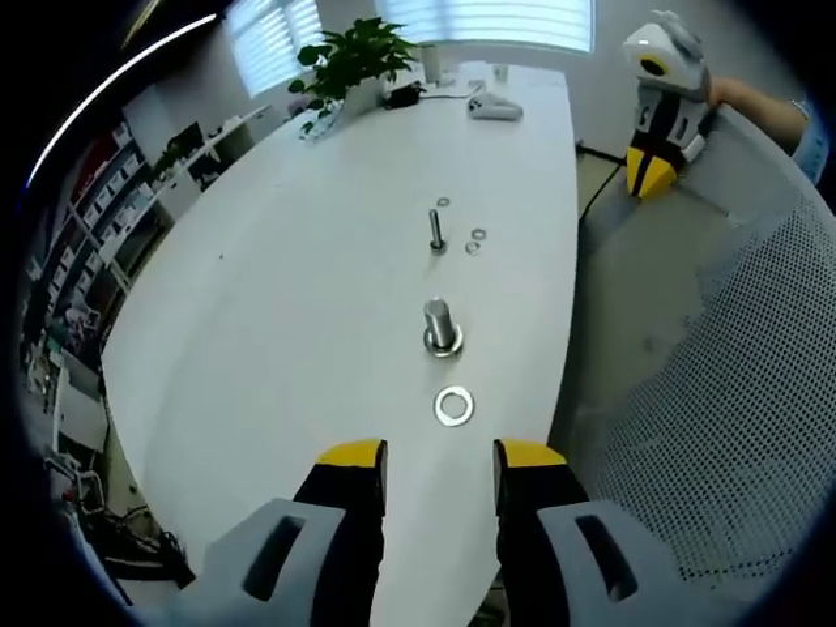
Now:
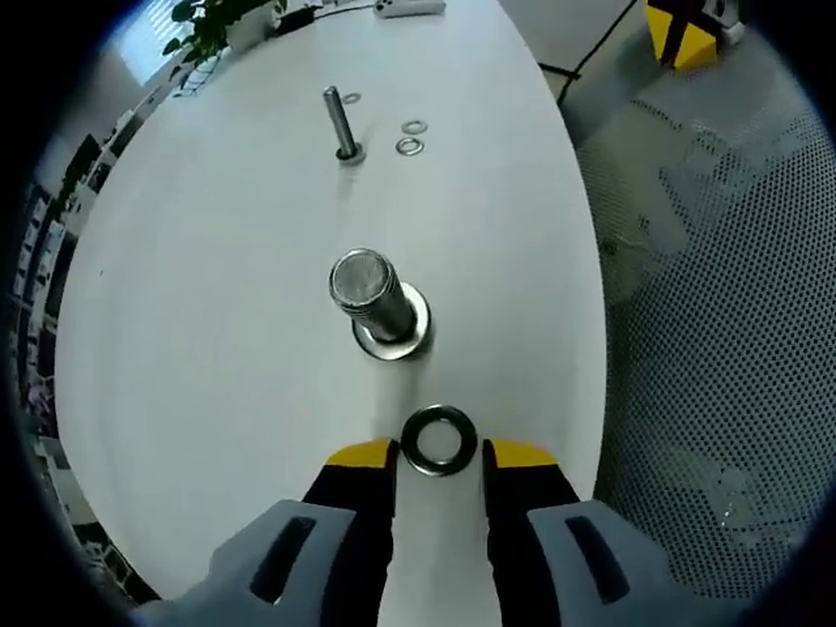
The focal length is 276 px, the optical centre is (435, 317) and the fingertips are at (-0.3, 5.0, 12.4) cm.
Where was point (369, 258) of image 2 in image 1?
[440, 302]
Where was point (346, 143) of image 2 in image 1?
[437, 239]
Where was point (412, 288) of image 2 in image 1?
[457, 325]
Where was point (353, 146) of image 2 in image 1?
[440, 242]
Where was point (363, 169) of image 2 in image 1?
[444, 257]
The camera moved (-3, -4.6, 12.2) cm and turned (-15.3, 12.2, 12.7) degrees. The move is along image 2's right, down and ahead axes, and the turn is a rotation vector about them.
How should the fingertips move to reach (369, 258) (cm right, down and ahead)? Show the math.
Same point in image 1: (440, 302)
Lens distortion: small
With the camera's turn undone = (440, 302) rotated by (15.3, -12.2, -12.7) degrees = (367, 230)
Parallax in y = 230 - 258 = -28 px
Pixels from centre = 230 - 317 = -87 px
Depth = (focal length * move down - pixels from centre * move ahead) / parallax = (276 * (-4.6) - (-87) * 12.2) / (-28) = (-1269.6 - (-1061.4)) / (-28) = -208.2 / (-28) = 7.4 cm
Right of the camera = (x - centre x) * depth / focal length = (369 - 435) * 7.4 / 276 = -1.8 cm
Down from the camera = (y - centre y) * depth / focal length = (258 - 317) * 7.4 / 276 = -1.6 cm
Offset = (right, down, depth) - fingertips = (-1.8, -1.6, 7.4) - (-0.3, 5.0, 12.4) = (-1.5, -6.6, -5.0) cm
Between the fingers? no
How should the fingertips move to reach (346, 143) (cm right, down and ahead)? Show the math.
Same point in image 1: (437, 239)
Lens distortion: too large to triangulate
Estimated depth ≈ 15.0 cm
Right of the camera ≈ -5.9 cm
Down from the camera ≈ -11.6 cm
Offset = (right, down, depth) - fingertips = (-5.9, -11.6, 15.0) - (-0.3, 5.0, 12.4) = (-5.6, -16.6, 2.6) cm
Between the fingers? no
